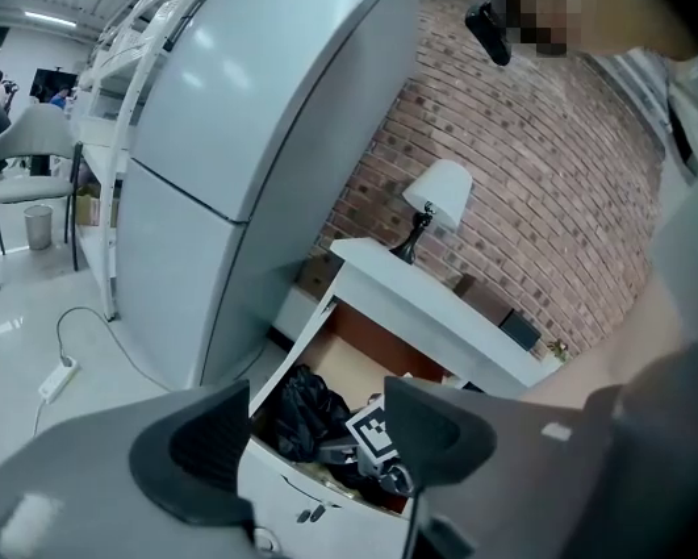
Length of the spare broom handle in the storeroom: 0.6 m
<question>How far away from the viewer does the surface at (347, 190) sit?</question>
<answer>832 mm</answer>
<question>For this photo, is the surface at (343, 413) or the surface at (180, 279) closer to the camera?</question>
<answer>the surface at (343, 413)</answer>
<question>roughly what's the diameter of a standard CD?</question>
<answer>A standard CD is about 12 cm across.</answer>
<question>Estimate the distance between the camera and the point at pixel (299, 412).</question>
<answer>248 mm</answer>
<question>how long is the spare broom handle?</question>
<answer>0.6 m</answer>
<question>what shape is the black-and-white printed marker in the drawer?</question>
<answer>It's square.</answer>
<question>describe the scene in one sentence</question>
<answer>A gripper's two dark jaws are in front of an open drawer holding black items and a black-and-white marker, with a fridge to the left and a lamp against a brick wall behind.</answer>
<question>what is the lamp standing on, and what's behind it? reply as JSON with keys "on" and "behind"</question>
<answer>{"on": "white cabinet", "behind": "brick wall"}</answer>
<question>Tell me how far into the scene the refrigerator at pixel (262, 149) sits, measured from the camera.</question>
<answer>257 mm</answer>
